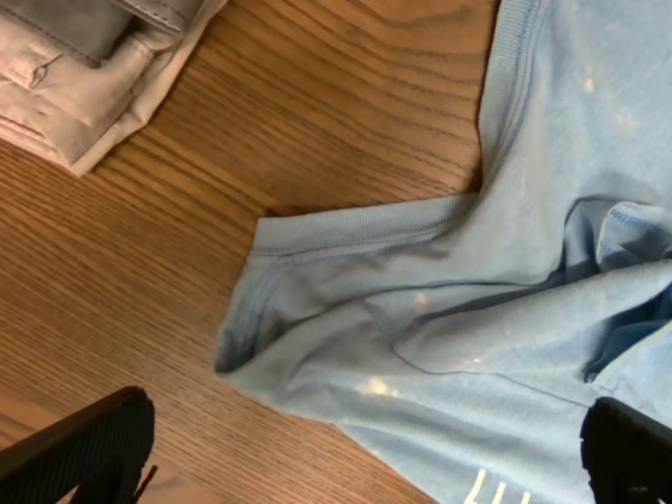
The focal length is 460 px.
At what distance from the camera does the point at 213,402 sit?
0.805ft

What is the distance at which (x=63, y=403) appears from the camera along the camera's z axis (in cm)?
25.1

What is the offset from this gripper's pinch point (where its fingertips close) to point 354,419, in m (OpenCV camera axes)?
(0.004, 0.053, 0.139)

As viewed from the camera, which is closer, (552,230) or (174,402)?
(552,230)

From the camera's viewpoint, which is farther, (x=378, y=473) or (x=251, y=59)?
(x=378, y=473)

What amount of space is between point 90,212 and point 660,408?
30.5cm

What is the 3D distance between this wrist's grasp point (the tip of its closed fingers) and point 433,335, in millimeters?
124

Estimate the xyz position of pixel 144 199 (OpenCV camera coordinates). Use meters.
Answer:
(-0.093, -0.026, 0.229)

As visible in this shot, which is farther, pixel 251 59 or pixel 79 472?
pixel 251 59

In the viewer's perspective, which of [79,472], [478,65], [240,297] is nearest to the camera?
[79,472]

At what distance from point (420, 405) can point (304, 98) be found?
0.539 feet

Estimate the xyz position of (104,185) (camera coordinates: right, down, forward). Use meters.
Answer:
(-0.112, -0.032, 0.229)

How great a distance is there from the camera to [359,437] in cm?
23.9

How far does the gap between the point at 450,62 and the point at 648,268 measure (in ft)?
0.44

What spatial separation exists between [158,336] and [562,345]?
0.676 feet

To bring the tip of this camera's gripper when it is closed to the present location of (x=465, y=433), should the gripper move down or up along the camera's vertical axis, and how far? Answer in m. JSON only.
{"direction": "down", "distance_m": 0.062}

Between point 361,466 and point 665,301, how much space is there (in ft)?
0.57

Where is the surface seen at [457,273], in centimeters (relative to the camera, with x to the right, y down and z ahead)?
(6.0, 1.1, 21.9)

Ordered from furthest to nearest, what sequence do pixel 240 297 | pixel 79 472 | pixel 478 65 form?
pixel 240 297 → pixel 478 65 → pixel 79 472

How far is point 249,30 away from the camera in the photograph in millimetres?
212

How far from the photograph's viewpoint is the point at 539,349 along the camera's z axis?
0.730ft

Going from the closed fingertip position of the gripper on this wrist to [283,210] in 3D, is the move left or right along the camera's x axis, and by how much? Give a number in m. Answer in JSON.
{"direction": "left", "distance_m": 0.032}

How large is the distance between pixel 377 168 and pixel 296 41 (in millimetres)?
69

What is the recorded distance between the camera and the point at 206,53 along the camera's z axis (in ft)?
0.70

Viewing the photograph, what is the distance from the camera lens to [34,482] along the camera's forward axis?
67 millimetres

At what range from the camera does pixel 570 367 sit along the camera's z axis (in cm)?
22.1

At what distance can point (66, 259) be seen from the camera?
0.24m
